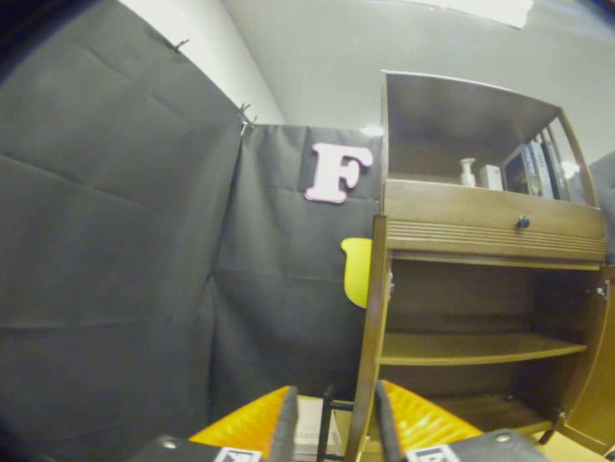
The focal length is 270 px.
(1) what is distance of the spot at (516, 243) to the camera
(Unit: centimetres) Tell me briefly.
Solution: Maybe 42.3 cm.
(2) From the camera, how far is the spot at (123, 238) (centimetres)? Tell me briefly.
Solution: 62.0 cm, roughly.
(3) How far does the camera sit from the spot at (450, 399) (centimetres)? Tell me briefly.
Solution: Depth: 64.7 cm.
